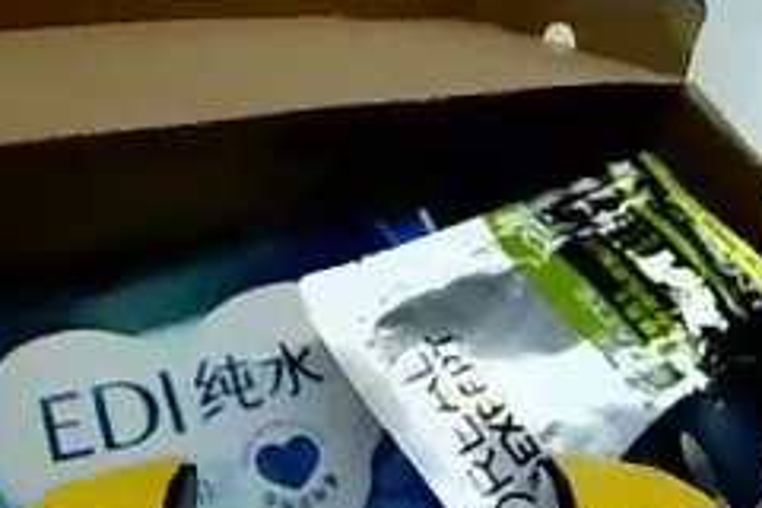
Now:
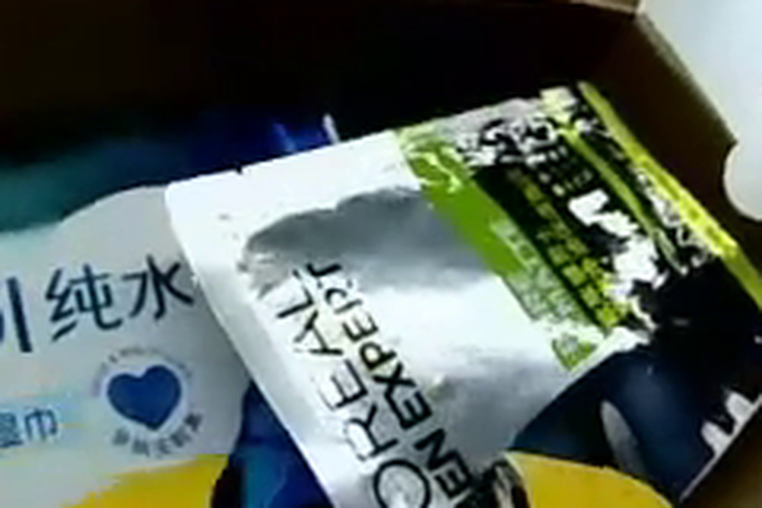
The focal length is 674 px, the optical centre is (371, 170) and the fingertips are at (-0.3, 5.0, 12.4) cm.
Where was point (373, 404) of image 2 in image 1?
[490, 449]
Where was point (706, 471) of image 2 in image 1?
out of view
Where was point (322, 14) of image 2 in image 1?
[408, 122]
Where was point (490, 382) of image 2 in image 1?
[586, 424]
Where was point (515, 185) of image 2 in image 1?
[593, 254]
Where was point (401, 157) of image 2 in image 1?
[493, 239]
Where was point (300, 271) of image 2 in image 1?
[419, 343]
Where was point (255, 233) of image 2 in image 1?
[382, 315]
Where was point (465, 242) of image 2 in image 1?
[554, 309]
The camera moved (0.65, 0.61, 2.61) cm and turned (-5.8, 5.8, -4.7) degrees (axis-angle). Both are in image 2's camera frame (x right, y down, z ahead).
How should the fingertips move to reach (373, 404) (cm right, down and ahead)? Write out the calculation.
Same point in image 1: (490, 449)
Lens distortion: too large to triangulate
Estimated depth ~ 12.3 cm
Right of the camera ~ 0.0 cm
Down from the camera ~ 4.5 cm
Offset = (right, down, depth) - fingertips = (0.0, 4.5, 12.3) - (-0.3, 5.0, 12.4) = (0.3, -0.5, -0.1) cm
Between the fingers? yes
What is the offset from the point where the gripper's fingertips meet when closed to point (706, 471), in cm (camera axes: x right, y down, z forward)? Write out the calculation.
Same point in image 1: out of view, so can't triangulate
Estimated depth ~ 14.6 cm
Right of the camera ~ 8.7 cm
Down from the camera ~ 7.8 cm
Offset = (right, down, depth) - fingertips = (8.7, 7.8, 14.6) - (-0.3, 5.0, 12.4) = (9.0, 2.8, 2.2) cm
Between the fingers? no
